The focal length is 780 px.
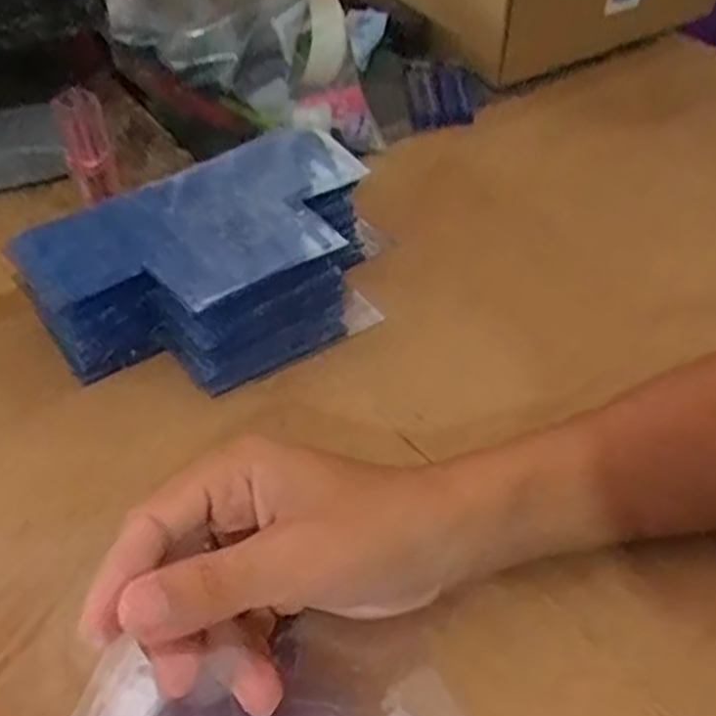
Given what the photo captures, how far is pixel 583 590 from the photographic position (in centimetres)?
32.2

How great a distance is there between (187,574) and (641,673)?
0.596 feet

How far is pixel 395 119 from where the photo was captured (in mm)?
610

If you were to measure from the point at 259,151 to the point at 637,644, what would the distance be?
32.6 centimetres

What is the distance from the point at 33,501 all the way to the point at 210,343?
0.344 ft

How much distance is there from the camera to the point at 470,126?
58.0cm

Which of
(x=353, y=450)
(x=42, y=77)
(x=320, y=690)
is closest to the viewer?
(x=320, y=690)

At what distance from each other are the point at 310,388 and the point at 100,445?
10.3 centimetres

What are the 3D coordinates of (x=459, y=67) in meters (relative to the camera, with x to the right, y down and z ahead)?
(0.082, -0.234, 0.627)

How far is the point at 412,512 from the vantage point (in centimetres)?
27.2

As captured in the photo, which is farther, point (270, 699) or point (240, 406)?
point (240, 406)

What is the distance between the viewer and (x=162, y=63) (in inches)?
20.40

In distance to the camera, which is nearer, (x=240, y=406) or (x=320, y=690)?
(x=320, y=690)

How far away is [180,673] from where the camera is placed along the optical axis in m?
0.256

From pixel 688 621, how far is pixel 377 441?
15.4 centimetres

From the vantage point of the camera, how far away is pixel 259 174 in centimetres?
43.8

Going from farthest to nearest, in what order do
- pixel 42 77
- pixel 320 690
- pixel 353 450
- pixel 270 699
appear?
pixel 42 77
pixel 353 450
pixel 320 690
pixel 270 699

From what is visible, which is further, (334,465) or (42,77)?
(42,77)

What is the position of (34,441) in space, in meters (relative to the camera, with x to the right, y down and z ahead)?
(-0.152, 0.039, 0.369)

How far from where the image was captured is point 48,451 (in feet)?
1.198

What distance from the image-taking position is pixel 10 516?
343 mm

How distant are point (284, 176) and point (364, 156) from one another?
5.47 inches

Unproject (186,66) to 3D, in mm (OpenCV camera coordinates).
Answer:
(-113, -193, 515)
